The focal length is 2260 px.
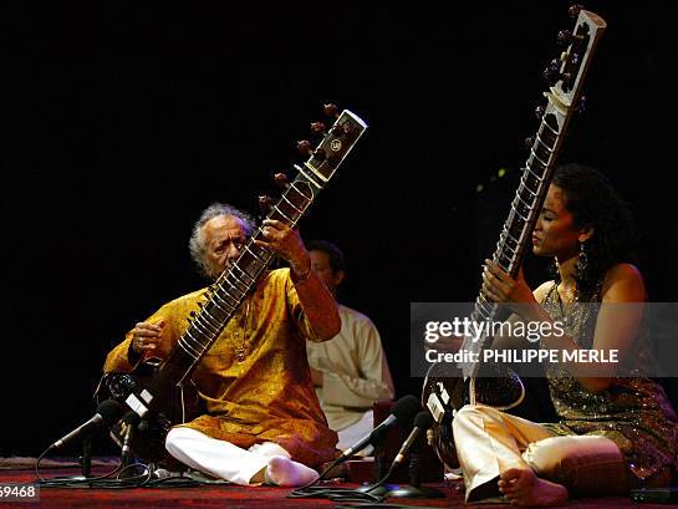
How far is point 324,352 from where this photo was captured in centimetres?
1273

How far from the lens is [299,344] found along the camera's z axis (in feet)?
29.7

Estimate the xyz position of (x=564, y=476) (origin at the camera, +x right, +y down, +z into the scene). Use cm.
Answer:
(68, 67, 684)

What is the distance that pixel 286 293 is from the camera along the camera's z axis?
8953 millimetres

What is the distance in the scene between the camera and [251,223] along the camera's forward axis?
381 inches

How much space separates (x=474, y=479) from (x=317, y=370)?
5919mm

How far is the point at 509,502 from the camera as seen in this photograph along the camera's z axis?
22.0 ft

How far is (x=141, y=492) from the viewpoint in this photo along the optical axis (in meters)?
7.95

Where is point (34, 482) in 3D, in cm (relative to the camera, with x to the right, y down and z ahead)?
(-120, 90, 895)

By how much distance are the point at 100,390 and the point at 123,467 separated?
85 cm

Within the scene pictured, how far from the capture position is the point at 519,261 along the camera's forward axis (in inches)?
275

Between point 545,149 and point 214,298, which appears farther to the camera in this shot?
point 214,298

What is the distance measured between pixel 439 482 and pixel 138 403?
3.89 ft

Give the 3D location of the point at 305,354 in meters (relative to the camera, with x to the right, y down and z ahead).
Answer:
(-0.14, 0.40, 9.15)

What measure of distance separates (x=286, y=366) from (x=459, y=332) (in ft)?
4.77

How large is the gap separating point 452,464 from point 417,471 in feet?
1.14

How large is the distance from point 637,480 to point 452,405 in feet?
2.24

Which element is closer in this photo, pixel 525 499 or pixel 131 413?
pixel 525 499

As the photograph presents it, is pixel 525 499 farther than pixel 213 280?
No

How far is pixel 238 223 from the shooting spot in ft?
30.8

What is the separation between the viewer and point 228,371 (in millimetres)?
8969
